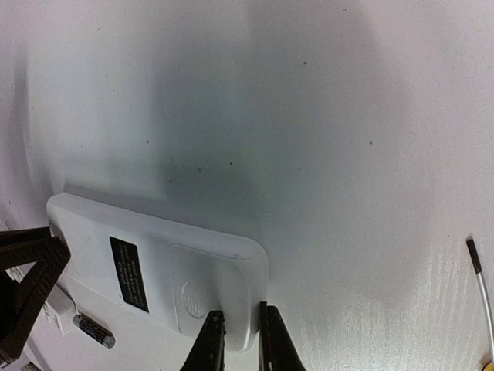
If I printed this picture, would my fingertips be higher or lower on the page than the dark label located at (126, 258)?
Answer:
Lower
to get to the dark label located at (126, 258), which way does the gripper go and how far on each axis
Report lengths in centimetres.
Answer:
Left by 4.8 cm, up by 1.5 cm and forward by 1.9 cm
